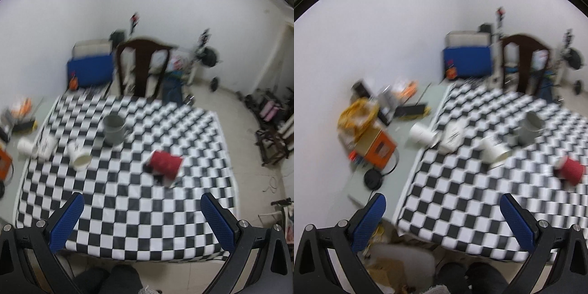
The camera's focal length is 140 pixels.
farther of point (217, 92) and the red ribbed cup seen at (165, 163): point (217, 92)
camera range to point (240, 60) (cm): 170.1
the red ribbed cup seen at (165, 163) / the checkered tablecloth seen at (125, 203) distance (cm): 18.4
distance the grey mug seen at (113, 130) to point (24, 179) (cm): 43.3
